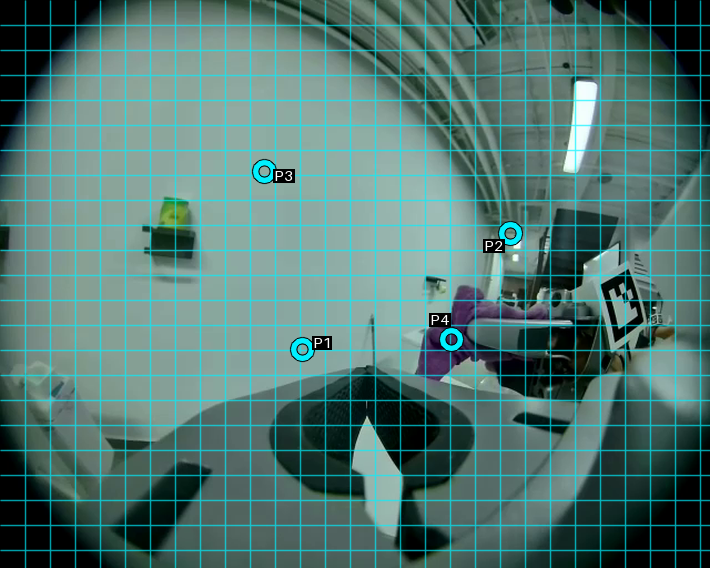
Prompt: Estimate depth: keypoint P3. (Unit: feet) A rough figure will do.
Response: 2

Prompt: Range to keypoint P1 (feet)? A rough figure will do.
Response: 3

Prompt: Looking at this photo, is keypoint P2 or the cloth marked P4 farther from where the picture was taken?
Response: keypoint P2

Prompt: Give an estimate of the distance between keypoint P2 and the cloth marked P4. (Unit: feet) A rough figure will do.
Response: 16

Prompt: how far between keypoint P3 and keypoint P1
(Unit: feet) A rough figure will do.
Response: 3

